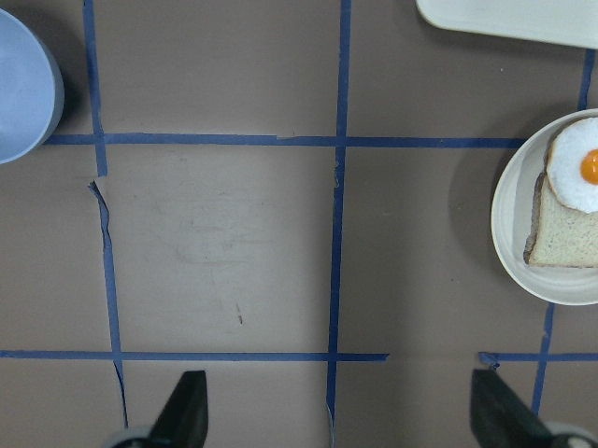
### How far ahead of your fingertips is the plate at pixel (559, 285), counting only the way the gripper faces (inches)?
about 11.8 inches

### how about the bread slice, up or down from the tool axis in the gripper cam?
up

### What's the along-axis gap between the gripper tips and the bread slice (inches)?
about 11.3 inches

